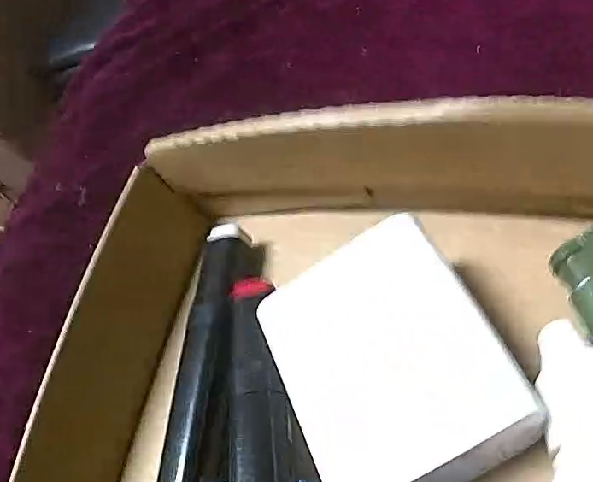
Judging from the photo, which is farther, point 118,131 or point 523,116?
point 118,131

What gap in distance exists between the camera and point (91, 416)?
0.483ft

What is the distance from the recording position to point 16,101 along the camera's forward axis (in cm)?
107.9

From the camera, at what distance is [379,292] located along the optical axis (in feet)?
0.349

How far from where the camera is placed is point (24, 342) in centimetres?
20.2

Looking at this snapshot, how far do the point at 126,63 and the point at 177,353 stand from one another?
0.639 ft

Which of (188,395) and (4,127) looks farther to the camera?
(4,127)

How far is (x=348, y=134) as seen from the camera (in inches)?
5.06

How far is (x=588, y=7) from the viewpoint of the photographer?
0.157 metres

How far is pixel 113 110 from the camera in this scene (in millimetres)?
264

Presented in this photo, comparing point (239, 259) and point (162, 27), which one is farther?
point (162, 27)

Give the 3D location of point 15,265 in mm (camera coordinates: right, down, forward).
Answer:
(-138, 7, 236)

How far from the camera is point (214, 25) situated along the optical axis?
263mm

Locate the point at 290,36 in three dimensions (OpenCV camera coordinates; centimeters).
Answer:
(-0.1, -9.2, 22.3)

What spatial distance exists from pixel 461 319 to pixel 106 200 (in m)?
0.176

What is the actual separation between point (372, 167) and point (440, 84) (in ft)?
0.178

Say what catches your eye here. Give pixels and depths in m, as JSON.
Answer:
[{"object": "black marker", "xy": [192, 386], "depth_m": 0.127}, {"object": "red-capped marker", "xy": [256, 481], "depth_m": 0.105}]

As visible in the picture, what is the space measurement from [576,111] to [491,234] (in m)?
0.042
